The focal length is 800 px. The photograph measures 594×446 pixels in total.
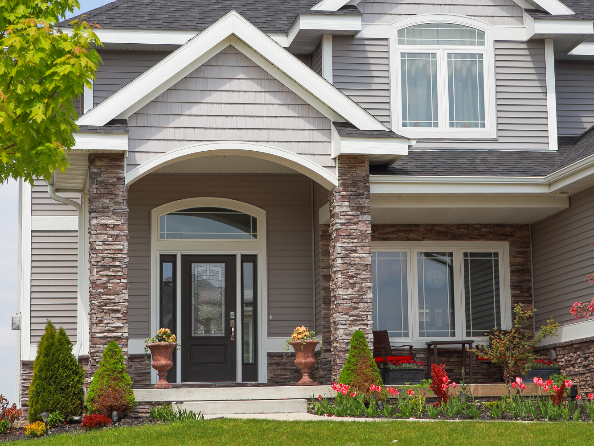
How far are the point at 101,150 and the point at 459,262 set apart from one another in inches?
247

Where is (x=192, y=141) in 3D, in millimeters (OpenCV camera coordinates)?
(-1290, -1006, 9834)

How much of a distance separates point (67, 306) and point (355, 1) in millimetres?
6689

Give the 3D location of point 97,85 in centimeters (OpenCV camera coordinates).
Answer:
(-320, -221, 1276)

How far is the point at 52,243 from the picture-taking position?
1281cm

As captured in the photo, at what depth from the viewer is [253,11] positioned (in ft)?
45.4

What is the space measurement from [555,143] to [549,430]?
6.12 metres

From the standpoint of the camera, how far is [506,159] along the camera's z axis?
1211 cm

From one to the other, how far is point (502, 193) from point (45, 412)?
6.75 metres

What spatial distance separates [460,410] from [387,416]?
830 millimetres

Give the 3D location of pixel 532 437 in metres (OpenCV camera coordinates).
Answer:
(2.23, 2.03, 7.55)

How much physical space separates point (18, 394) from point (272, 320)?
432 cm

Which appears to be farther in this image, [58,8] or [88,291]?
[88,291]

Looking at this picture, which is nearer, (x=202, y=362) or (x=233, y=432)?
(x=233, y=432)

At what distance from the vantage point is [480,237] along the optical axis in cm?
1289

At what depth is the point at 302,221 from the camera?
12.8m

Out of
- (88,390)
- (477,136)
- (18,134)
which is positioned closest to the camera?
(18,134)

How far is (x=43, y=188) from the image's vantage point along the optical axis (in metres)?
13.0

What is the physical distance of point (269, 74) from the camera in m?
10.1

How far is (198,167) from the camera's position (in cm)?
1215

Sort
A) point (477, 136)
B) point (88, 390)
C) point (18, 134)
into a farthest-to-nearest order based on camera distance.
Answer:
point (477, 136)
point (88, 390)
point (18, 134)

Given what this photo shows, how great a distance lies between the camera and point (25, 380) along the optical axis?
486 inches

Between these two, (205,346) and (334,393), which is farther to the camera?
(205,346)
